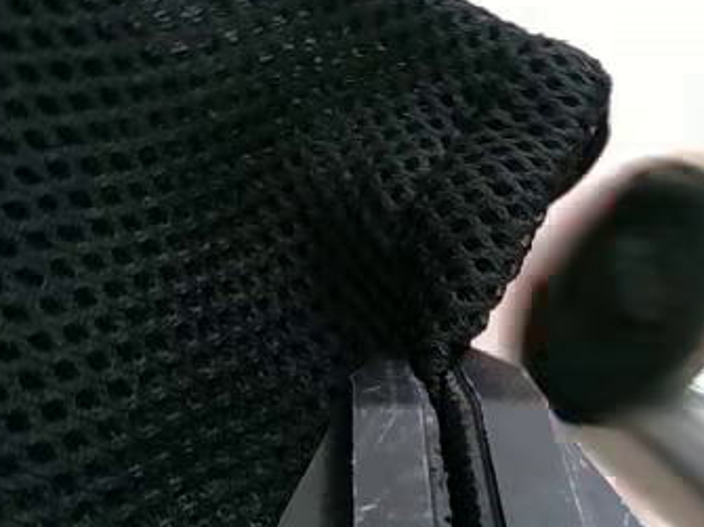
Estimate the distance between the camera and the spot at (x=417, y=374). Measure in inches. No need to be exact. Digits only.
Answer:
3
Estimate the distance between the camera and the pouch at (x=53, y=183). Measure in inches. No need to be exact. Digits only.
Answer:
3
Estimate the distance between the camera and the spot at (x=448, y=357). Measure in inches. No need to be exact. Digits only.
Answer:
3
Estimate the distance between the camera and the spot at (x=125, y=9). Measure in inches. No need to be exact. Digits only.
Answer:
4
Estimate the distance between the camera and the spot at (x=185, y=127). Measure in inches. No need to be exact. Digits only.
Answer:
4
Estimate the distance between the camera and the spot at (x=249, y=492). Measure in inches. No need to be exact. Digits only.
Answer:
4
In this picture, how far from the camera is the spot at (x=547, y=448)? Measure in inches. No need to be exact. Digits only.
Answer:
3
